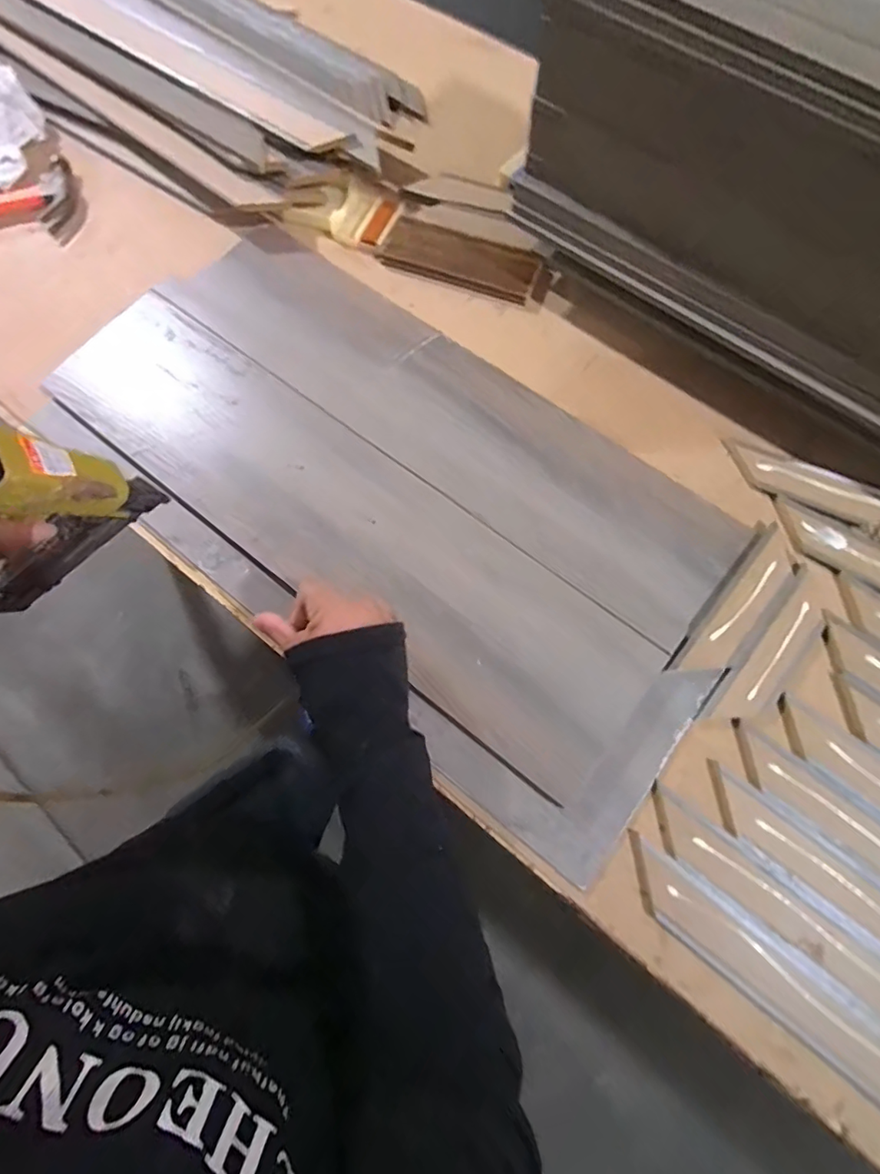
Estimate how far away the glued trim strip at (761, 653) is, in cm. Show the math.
Endpoints: (825, 571), (724, 719)
Real size ≈ 16.4 cm
Apparent size = √((825 - 724)² + (719 - 571)²) = 179 px
Focal length ≈ 520 px
Distance = focal length × real size / apparent size = 520 × 16.4 / 179 = 47.6 cm
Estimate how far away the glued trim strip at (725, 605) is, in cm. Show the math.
Endpoints: (779, 525), (678, 672)
Real size ≈ 16.7 cm
Apparent size = √((779 - 678)² + (672 - 525)²) = 178 px
Distance = focal length × real size / apparent size = 520 × 16.7 / 178 = 48.8 cm
